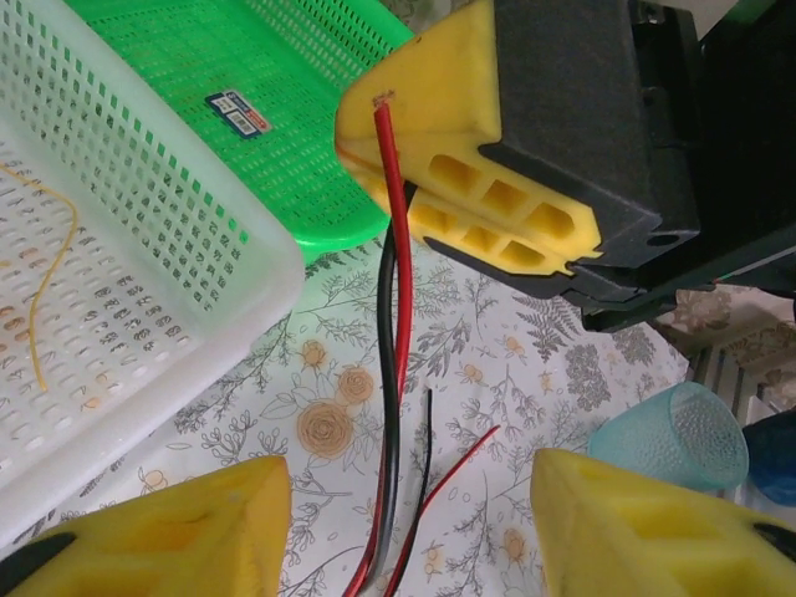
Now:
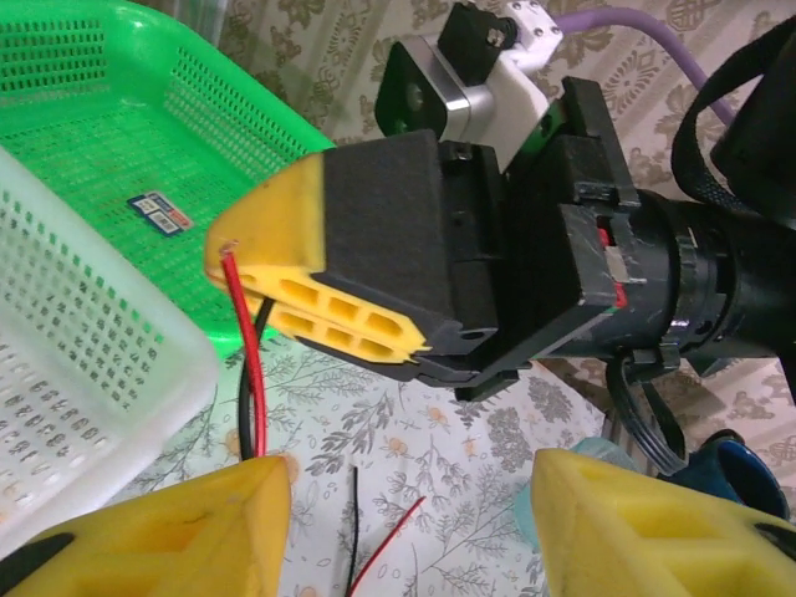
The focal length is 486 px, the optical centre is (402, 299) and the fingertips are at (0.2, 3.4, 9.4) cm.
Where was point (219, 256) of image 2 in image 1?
[373, 109]
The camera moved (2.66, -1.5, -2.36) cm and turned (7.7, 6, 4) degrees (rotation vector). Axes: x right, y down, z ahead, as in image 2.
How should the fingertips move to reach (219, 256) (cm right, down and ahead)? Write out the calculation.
Same point in image 1: (373, 109)
Lens distortion: small
With the camera's turn undone = (373, 109) rotated by (-7.7, -6, -4) degrees = (313, 183)
Disparity in x = 313 − 219 = 94 px
Pixels from centre = 313 − 402 = -89 px
Depth = (focal length × move right − pixels from centre × move ahead) / disparity = (486 × 2.66 − (-89) × (-2.36)) / 94 = (1292.76 − 210.04) / 94 = 1082.72 / 94 = 11.5 cm
Right of the camera = (x − centre x) × depth / focal length = (219 − 402) × 11.5 / 486 = -4.3 cm
Down from the camera = (y − centre y) × depth / focal length = (256 − 299) × 11.5 / 486 = -1.0 cm
Offset = (right, down, depth) − fingertips = (-4.3, -1.0, 11.5) − (0.2, 3.4, 9.4) = (-4.5, -4.4, 2.1) cm
Between the fingers? no
